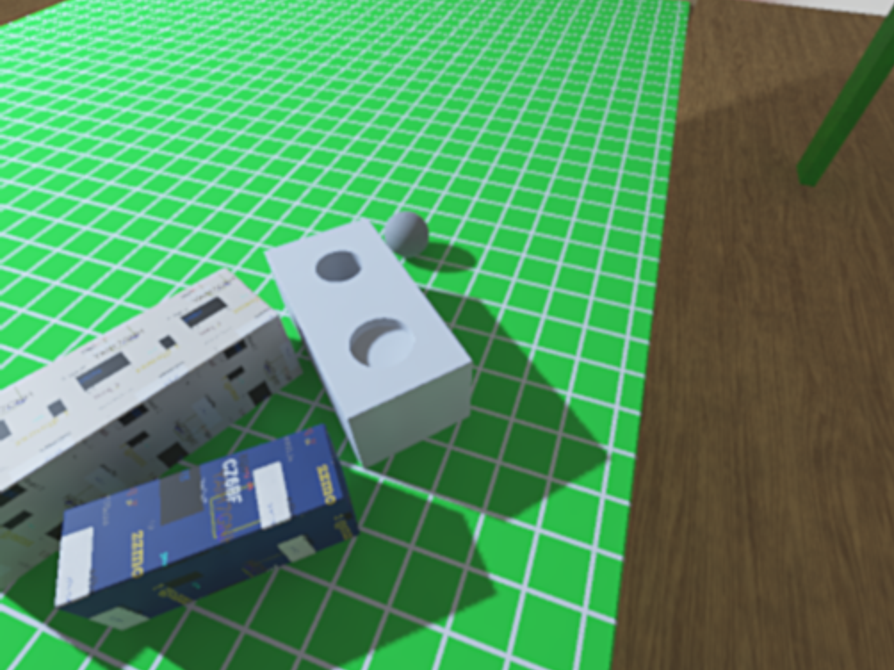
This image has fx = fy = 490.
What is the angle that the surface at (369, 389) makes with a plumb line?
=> approx. 90 degrees
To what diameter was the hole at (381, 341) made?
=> approx. 1.6 inches
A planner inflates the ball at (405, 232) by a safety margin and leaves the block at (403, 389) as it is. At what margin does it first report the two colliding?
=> approx. 0.9 inches
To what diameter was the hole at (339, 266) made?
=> approx. 1.3 inches
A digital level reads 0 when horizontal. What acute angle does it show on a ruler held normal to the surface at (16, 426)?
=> approx. 90 degrees
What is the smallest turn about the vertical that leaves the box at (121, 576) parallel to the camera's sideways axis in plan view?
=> approx. 22 degrees
